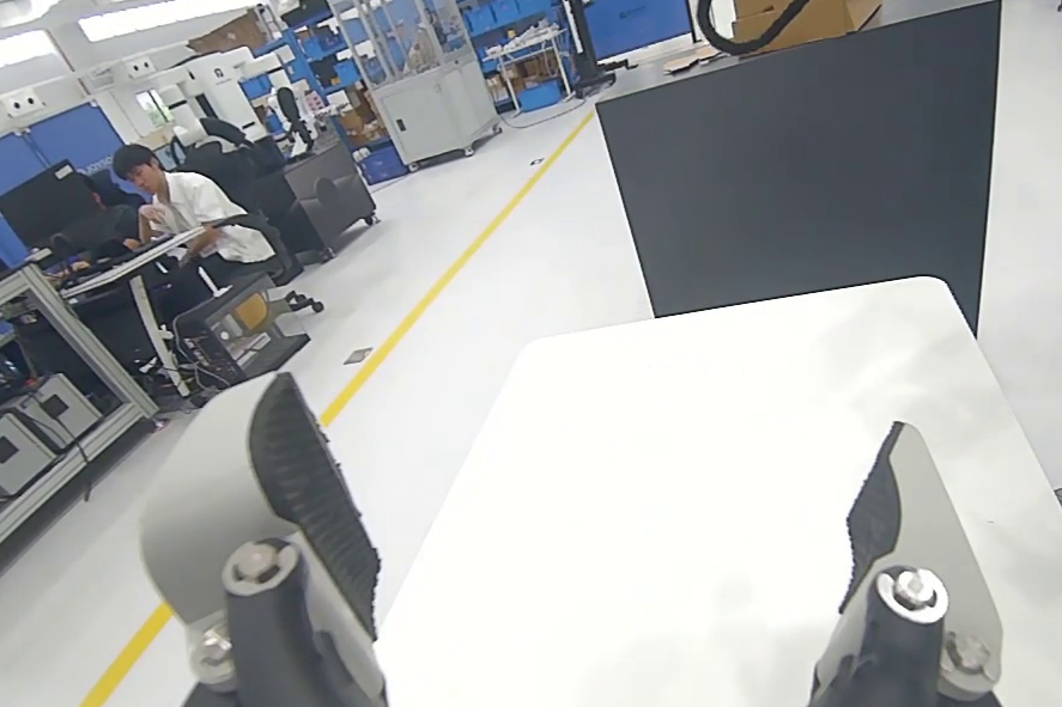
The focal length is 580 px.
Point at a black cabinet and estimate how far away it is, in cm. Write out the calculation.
Position in the image: (808, 156)
Edges: (608, 148), (992, 165)
Span in the image = sqrt((992 - 608)**2 + (165 - 148)**2) = 384 px
Physical span ~ 75.0 cm
Depth = focal length * physical span / span in the image = 580 * 75.0 / 384 = 113.3 cm
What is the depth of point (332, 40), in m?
5.84
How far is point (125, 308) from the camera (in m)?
2.67
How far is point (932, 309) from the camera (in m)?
0.67
